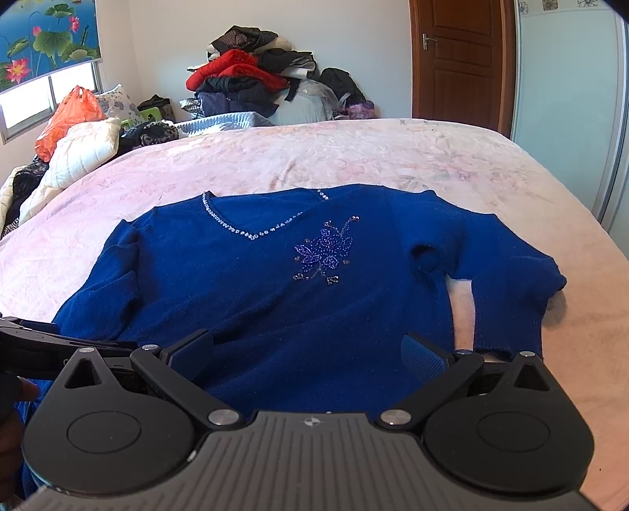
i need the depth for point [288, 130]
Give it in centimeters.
Around 64.1 cm.

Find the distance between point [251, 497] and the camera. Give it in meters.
About 0.035 m from the camera.

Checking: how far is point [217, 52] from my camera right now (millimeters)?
I'd say 1607 mm.

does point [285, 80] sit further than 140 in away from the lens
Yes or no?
No.

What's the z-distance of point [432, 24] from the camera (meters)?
It's 1.514 m away.

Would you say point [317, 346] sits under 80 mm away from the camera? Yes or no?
No.

